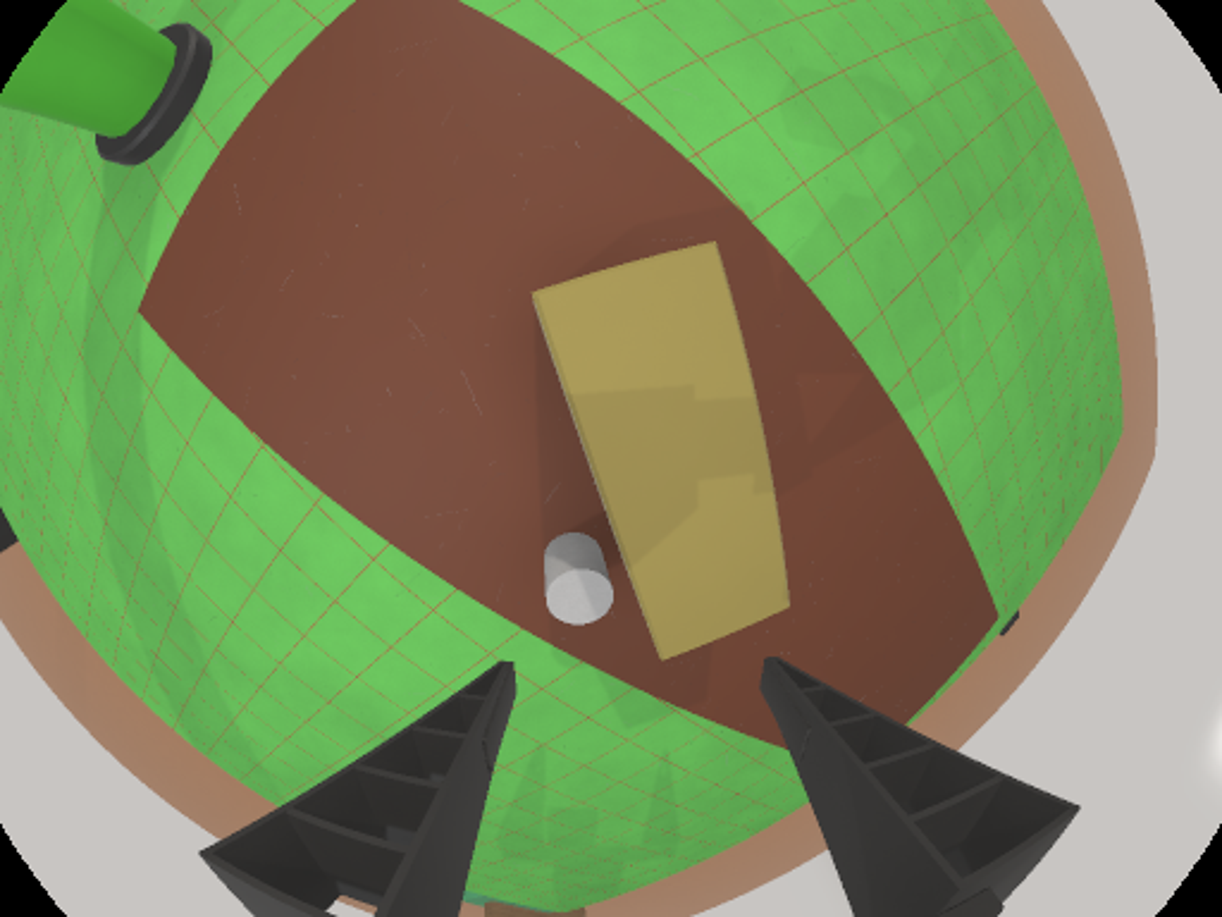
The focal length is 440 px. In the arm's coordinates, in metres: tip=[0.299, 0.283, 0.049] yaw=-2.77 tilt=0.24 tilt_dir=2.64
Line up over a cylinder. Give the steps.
Cylinder: at (576, 579)
Spot straight below the gripper: (597, 537)
Gap right in the image ≈ -0.013 m
Gap up in the image ≈ -0.001 m
Image right, in the arm's axes = (cos(yaw), sin(yaw)) = (cos(-2.77), sin(-2.77)) = (-0.932, -0.363)
Image up, in the arm's axes = (-sin(yaw), cos(yaw)) = (0.363, -0.932)
Move = gap right × image right + gap up × image up = -0.013 × (-0.932, -0.363) + (-0.001) × (0.363, -0.932) = (0.012, 0.006) m
Goal = tip + move = (0.299, 0.283) + (0.012, 0.006) = (0.311, 0.289) m
Length of the move = √(0.012² + 0.006²) = 0.013 m
Lined up before the move (within 0.02 m)? 0.013 < 0.02, so yes
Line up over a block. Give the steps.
Block: at (671, 440)
Spot straight below the gripper: (597, 537)
Gap right in the image ≈ 0.011 m
Gap up in the image ≈ 0.065 m
Image right, in the arm's axes = (cos(yaw), sin(yaw)) = (cos(-2.77), sin(-2.77)) = (-0.932, -0.363)
Image up, in the arm's axes = (-sin(yaw), cos(yaw)) = (0.363, -0.932)
Move = gap right × image right + gap up × image up = 0.011 × (-0.932, -0.363) + 0.065 × (0.363, -0.932) = (0.013, -0.065) m
Goal = tip + move = (0.299, 0.283) + (0.013, -0.065) = (0.312, 0.218) m
Length of the move = √(0.013² + (-0.065)²) = 0.066 m
Lined up before the move (within 0.02 m)? 0.066 ≥ 0.02, so no
